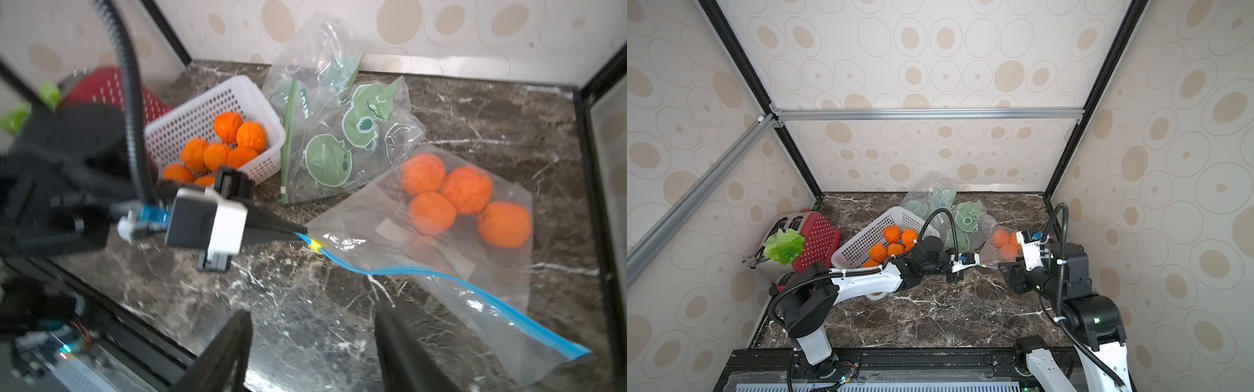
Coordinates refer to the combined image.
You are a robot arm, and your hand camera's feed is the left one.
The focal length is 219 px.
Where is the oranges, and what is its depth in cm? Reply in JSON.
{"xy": [467, 190], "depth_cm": 35.2}
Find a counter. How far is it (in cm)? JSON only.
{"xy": [305, 299], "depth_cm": 38.3}
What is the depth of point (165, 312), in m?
0.42
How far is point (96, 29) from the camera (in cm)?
61.8
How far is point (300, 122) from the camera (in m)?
0.47
